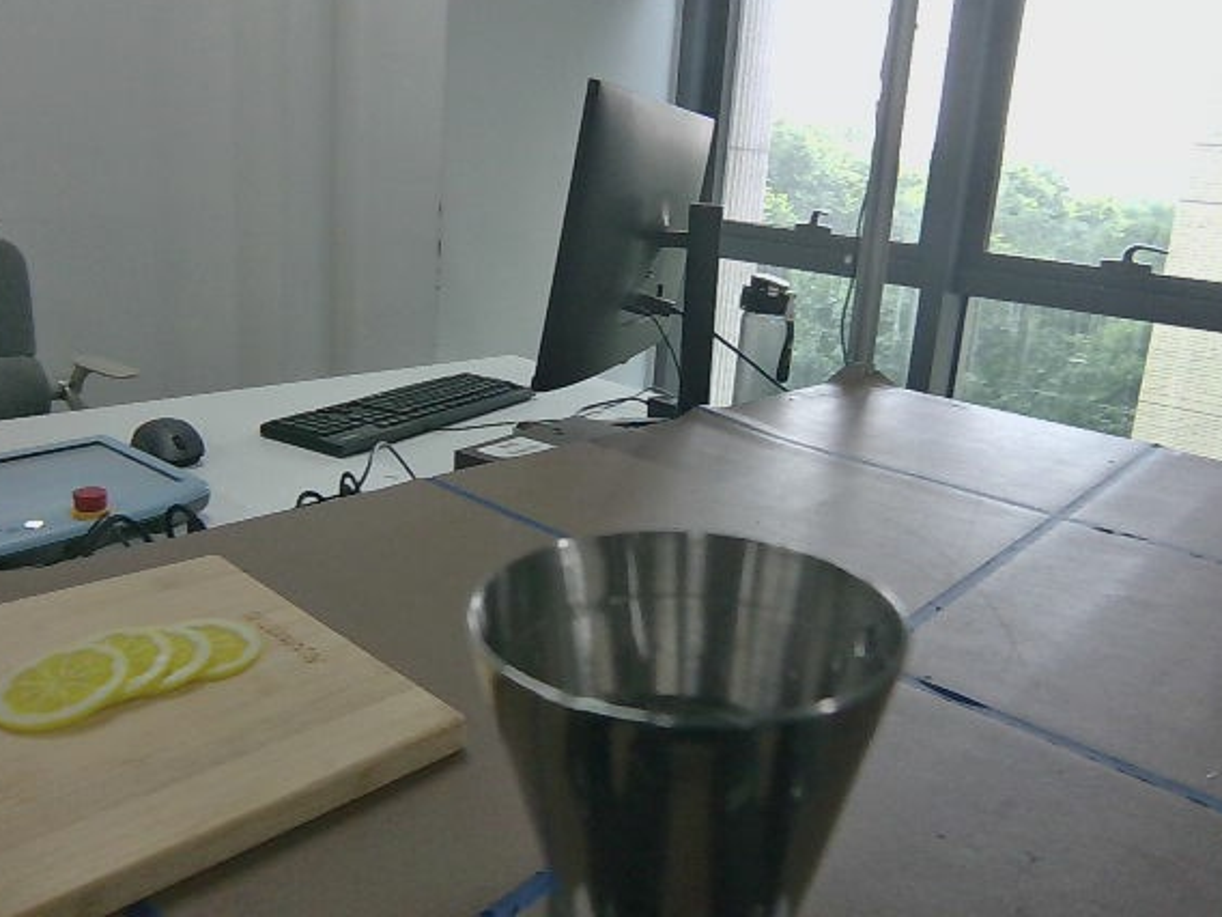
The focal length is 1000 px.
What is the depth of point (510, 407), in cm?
151.3
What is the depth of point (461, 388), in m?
1.53
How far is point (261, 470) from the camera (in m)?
1.14
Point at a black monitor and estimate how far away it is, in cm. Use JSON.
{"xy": [642, 147], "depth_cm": 111.1}
